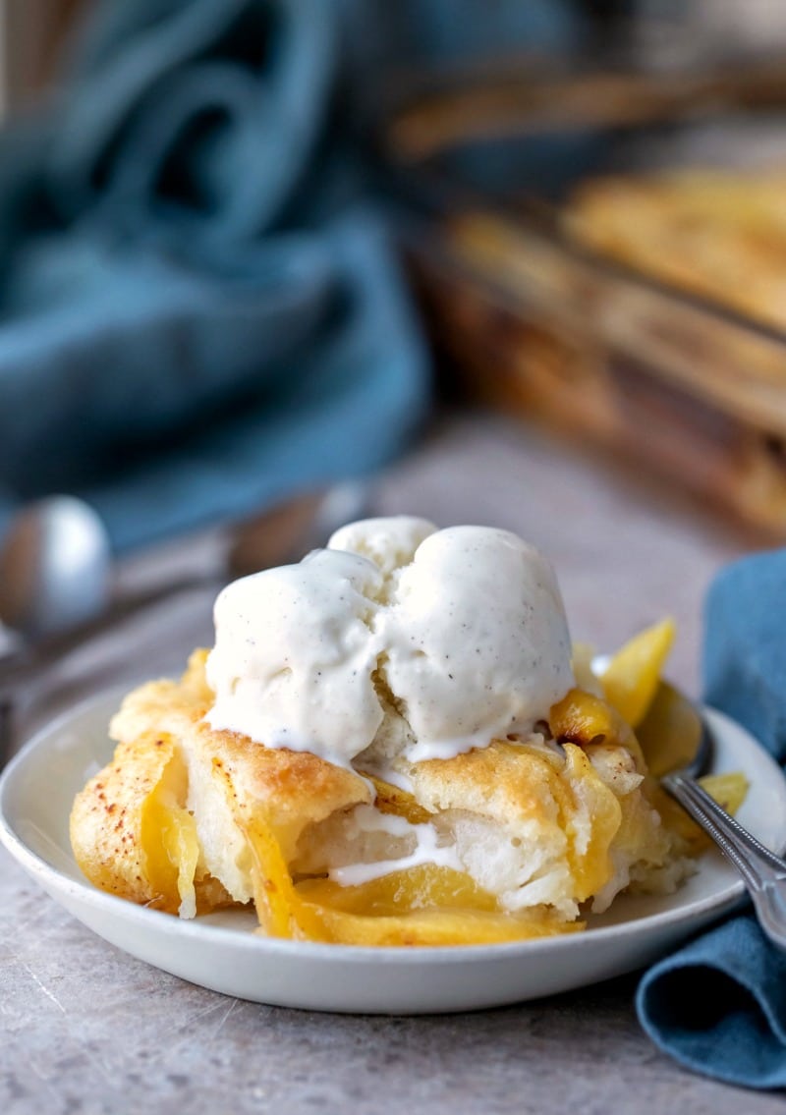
longest side of the vanilla ice cream scoop near (391, 643) (centimetres) = 7
the vanilla ice cream scoop near (391, 643) distance from viewpoint (centimetres) = 43
estimated width of the peach cobbler serving near (388, 753) (centimetres) = 11
the peach cobbler serving near (388, 753) z distance from camera (centimetres) = 43
